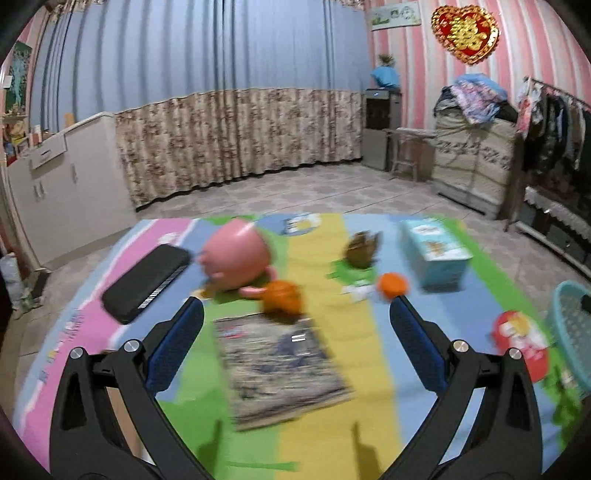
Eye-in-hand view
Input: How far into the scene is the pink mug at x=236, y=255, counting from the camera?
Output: ~9.7 inches.
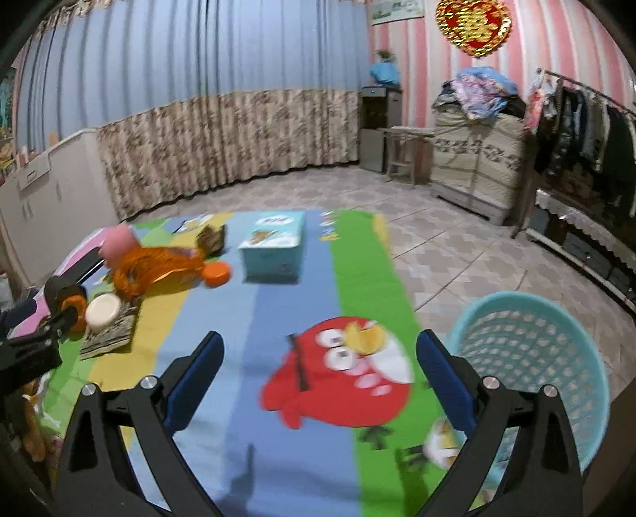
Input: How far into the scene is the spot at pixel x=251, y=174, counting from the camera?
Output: ~93.0 inches.
